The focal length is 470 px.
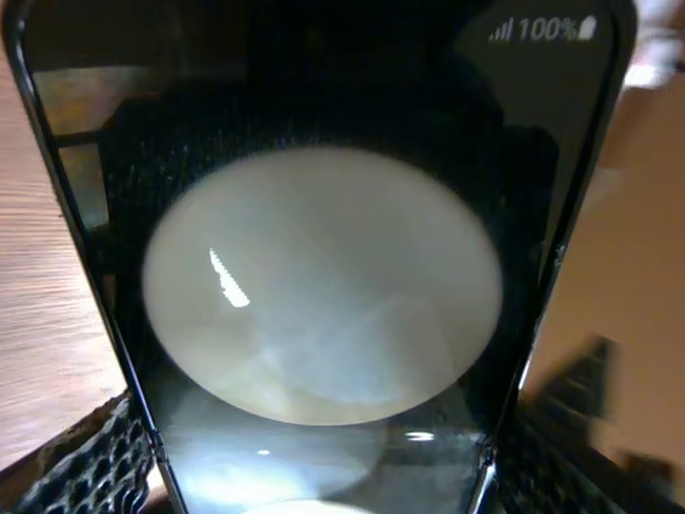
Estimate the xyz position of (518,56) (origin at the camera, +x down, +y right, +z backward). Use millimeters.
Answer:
(-28, 25, -65)

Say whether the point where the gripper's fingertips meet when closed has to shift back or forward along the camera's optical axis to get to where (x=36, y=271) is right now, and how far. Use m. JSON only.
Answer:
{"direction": "forward", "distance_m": 0.088}

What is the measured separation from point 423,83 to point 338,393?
0.060 meters

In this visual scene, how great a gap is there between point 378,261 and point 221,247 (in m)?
0.027

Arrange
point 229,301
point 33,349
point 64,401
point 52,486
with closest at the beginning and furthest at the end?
point 52,486 → point 229,301 → point 33,349 → point 64,401

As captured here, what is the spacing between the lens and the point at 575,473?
68 millimetres

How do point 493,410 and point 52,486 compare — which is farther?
point 493,410

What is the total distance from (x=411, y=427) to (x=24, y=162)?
0.157 m

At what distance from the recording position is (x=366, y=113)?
0.226ft

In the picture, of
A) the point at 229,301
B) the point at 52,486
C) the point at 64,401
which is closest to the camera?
the point at 52,486

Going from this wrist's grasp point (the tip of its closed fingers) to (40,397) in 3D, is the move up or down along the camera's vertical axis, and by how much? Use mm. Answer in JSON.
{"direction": "down", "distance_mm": 34}

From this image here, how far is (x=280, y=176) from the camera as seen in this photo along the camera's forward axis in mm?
73

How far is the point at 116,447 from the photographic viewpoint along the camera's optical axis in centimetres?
7.7

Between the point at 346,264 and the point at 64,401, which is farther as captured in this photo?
the point at 64,401

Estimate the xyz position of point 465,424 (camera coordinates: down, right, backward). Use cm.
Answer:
(3.5, 2.6, -9.8)

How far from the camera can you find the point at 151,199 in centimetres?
7.3

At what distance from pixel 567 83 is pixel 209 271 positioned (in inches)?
2.47

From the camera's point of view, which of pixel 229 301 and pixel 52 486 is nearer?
pixel 52 486

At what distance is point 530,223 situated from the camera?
0.077 metres

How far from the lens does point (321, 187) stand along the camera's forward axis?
0.074 metres

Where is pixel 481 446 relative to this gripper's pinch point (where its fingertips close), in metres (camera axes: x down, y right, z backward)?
(0.007, 0.033, -0.006)

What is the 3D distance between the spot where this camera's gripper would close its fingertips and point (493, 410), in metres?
0.034

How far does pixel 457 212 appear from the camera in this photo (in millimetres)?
76

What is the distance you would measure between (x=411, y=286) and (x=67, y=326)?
187mm

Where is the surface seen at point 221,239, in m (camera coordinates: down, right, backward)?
(-0.003, -0.020, -0.077)

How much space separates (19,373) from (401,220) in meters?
0.207

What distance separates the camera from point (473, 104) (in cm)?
6.8
